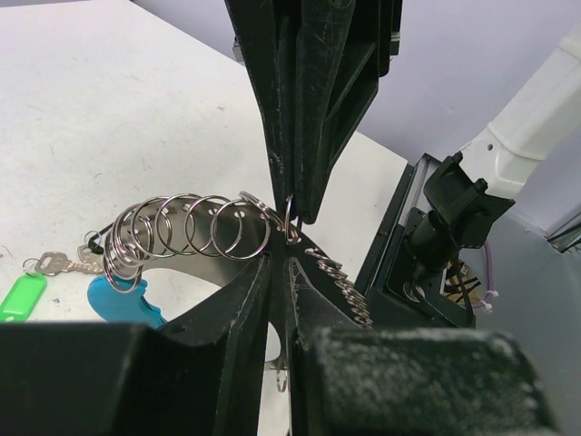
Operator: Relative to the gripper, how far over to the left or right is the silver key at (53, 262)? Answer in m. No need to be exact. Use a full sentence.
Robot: The side-to-side move that centers the gripper on the silver key at (53, 262) is 0.21 m left.
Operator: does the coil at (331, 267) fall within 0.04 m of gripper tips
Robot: Yes
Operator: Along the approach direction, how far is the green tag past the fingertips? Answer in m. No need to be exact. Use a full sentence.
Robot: In the gripper's forward direction, the gap from the tips to the green tag measures 0.04 m.
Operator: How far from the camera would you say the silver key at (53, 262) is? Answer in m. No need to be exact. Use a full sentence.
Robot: In this image, the depth of the silver key at (53, 262) is roughly 0.32 m.
